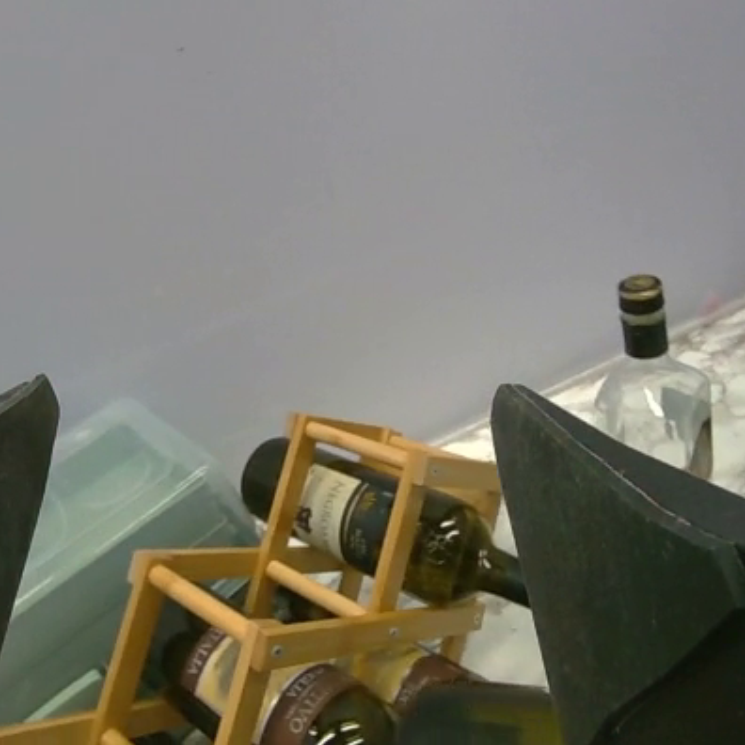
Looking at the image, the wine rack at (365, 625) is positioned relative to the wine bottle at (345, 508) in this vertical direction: down.
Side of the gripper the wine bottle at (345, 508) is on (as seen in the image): right
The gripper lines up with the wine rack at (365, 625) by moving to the right.
